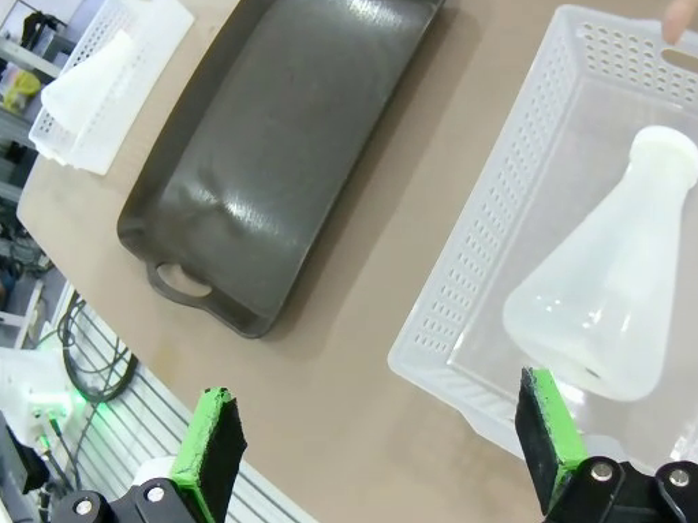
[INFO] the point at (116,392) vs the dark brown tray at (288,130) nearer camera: dark brown tray at (288,130)
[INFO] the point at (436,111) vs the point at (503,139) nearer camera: point at (503,139)
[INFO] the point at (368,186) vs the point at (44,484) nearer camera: point at (368,186)
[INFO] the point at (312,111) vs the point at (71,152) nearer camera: point at (312,111)
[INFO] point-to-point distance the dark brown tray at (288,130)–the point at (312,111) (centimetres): 3.1
